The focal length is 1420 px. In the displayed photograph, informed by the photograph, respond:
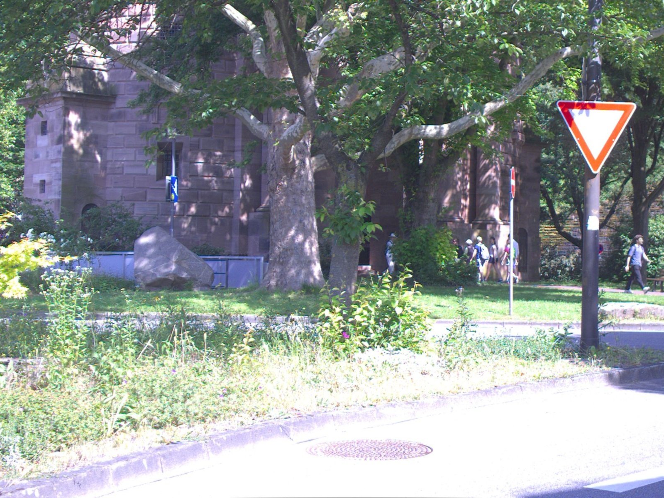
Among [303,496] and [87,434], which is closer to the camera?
[303,496]

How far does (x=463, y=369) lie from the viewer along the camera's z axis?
42.6 ft

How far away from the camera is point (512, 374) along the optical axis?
12943 mm

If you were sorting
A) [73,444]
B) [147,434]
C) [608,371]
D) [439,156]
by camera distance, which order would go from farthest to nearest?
1. [439,156]
2. [608,371]
3. [147,434]
4. [73,444]

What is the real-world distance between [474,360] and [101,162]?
130 ft

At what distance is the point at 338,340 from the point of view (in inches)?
509

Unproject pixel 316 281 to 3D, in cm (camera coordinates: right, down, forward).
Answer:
(-33, 69, 3037)

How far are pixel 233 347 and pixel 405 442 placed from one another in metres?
3.88

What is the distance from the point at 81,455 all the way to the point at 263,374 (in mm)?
3955

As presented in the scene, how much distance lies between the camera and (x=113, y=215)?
45.9m

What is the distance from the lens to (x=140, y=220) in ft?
151

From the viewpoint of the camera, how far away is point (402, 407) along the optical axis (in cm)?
1088

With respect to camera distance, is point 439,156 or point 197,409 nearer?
point 197,409

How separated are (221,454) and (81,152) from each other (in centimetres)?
4263

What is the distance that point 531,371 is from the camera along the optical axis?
12859mm

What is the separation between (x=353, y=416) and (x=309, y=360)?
99.1 inches

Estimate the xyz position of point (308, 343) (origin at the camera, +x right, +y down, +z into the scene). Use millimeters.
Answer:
(-210, 832, 12636)

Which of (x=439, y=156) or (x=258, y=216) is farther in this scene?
(x=258, y=216)

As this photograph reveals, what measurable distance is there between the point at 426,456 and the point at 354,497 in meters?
1.46

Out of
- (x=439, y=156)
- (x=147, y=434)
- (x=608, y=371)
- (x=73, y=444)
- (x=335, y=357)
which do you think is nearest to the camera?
(x=73, y=444)

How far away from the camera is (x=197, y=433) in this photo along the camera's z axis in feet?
30.4

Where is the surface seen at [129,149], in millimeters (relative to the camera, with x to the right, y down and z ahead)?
(-7291, -3567, 51254)

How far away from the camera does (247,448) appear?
30.3 feet
